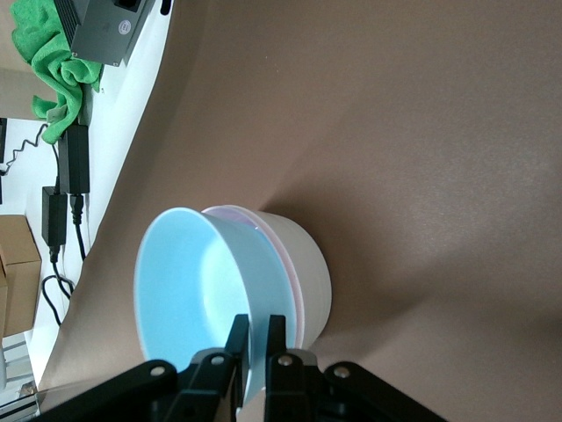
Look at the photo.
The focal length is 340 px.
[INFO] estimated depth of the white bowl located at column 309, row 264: 20.1 centimetres
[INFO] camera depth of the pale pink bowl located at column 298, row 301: 18.1 centimetres
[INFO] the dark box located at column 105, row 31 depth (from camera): 36.5 centimetres
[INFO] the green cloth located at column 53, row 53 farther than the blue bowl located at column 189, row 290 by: 20.0 centimetres
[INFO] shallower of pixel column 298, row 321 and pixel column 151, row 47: pixel column 298, row 321
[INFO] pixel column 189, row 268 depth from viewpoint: 23.5 centimetres
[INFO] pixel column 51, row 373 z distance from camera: 81.9 centimetres
